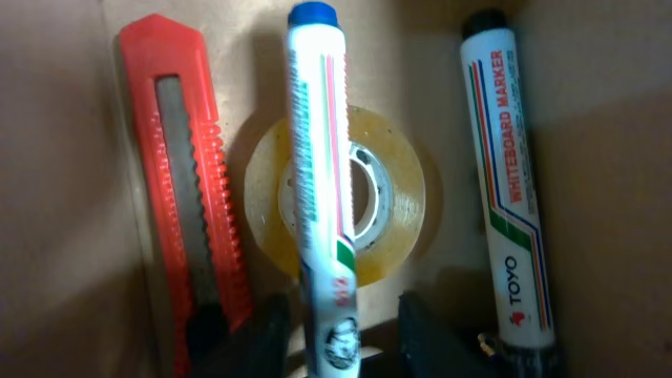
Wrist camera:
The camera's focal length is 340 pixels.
### If we moved the red cutter @ [184, 177] instead of the camera, which way sideways would it need to go to be horizontally centred in the photo?
Right.

### Looking across the image horizontally, which side of the gripper fingers is the black-capped whiteboard marker @ [509, 188] on?
Right.

### Suppose the gripper extends 4.8cm forward. Do the fingertips end up short of the point level with the black-capped whiteboard marker @ [509, 188]? Reply YES or NO.
NO.

### I need the red cutter @ [184, 177] at the blue-capped white marker @ [319, 158]. Do I move it left or right in the picture?
Right.

